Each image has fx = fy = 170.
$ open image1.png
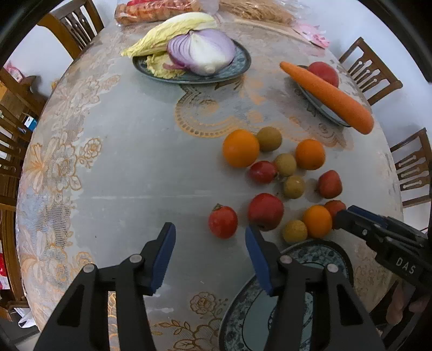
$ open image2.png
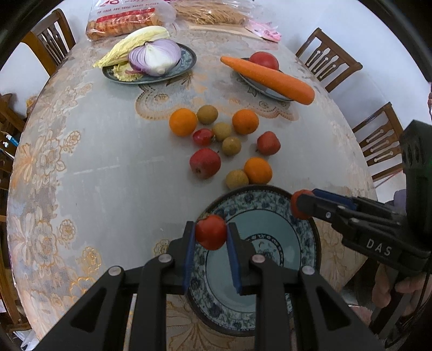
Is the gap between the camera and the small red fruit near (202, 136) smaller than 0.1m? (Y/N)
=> N
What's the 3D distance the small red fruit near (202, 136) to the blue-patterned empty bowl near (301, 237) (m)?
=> roughly 0.179m
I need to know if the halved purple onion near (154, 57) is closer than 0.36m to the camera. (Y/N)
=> Y
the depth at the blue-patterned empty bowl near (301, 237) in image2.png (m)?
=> roughly 0.182m
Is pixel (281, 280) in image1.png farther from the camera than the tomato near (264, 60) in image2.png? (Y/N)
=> N
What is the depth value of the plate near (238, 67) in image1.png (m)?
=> roughly 0.192m
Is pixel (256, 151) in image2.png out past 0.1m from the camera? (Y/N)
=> Y
